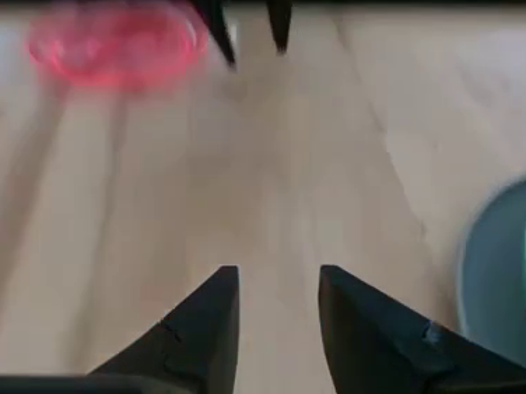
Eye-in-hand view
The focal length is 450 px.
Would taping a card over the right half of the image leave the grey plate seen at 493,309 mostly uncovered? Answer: no
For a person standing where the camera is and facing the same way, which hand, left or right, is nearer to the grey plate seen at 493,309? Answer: right
